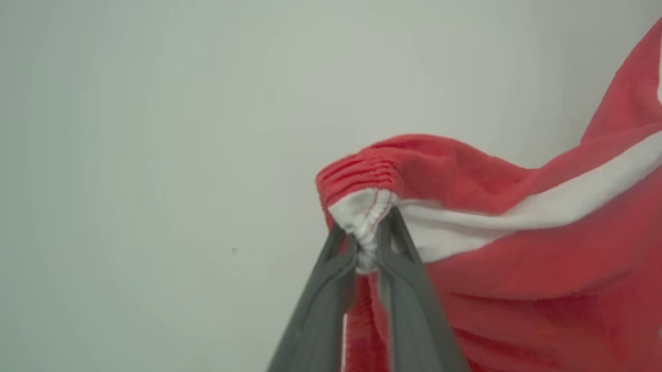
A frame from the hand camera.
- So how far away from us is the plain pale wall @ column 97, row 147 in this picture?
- 325 mm
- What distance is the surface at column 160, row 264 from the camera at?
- 348 mm
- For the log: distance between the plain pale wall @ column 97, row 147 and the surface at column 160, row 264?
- 127 mm
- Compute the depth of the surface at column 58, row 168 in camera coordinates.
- 315 mm
